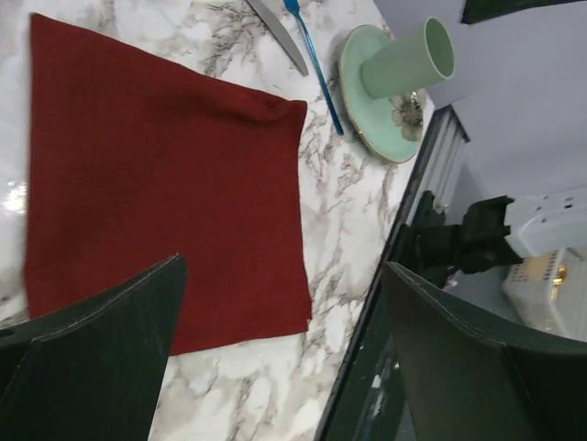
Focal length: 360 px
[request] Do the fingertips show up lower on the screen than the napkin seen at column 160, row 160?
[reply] Yes.
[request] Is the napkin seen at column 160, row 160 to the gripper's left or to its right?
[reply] I'd say left.
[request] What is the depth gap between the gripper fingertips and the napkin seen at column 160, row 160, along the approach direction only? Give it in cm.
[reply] 15.4 cm or so.
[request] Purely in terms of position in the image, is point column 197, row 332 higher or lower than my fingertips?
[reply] Point column 197, row 332 is lower in the image.
